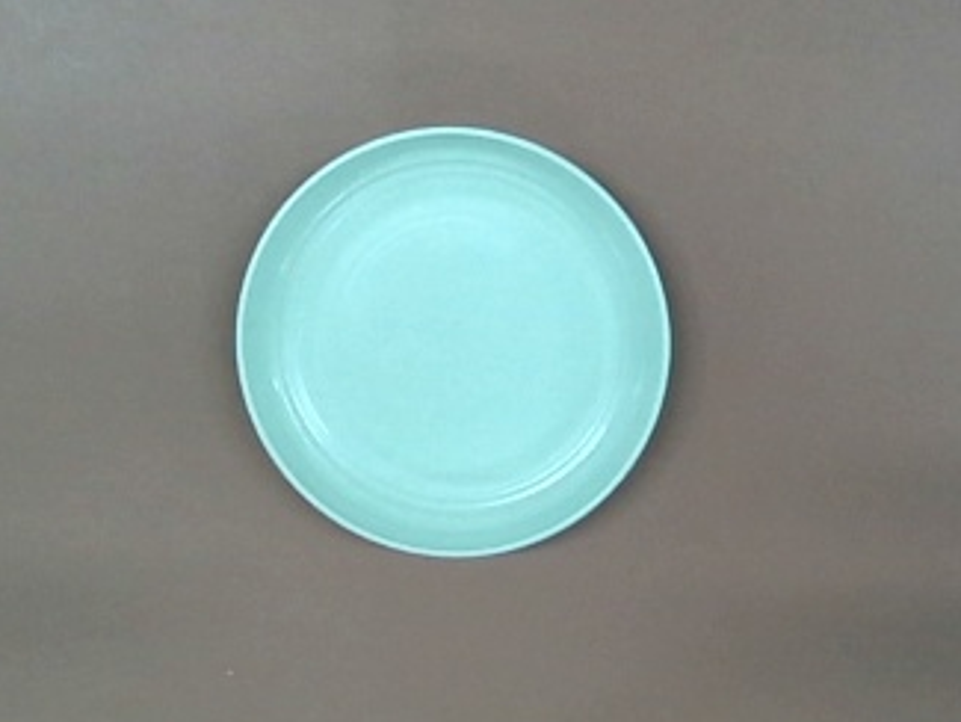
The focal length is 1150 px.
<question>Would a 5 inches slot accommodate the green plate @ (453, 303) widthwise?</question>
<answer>nope</answer>
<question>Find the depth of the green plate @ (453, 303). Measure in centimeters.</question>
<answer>53.8 centimeters</answer>
